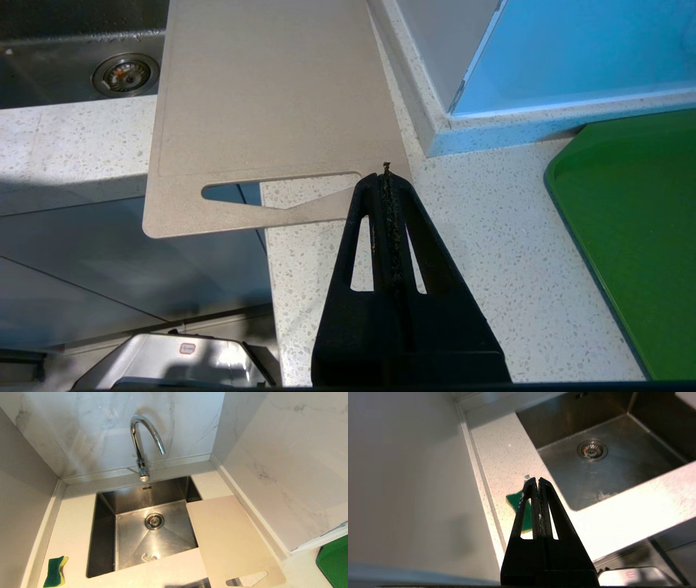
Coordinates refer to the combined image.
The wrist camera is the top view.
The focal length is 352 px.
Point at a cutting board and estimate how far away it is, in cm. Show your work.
Location: (272, 93)
Opposite edges: (155, 119), (396, 119)
Span in the image = 396 - 155 = 241 px
Actual span: about 23.5 cm
Depth = focal length * actual span / span in the image = 352 * 23.5 / 241 = 34.3 cm
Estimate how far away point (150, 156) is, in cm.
31.6
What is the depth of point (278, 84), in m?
0.362
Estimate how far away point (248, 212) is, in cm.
29.7
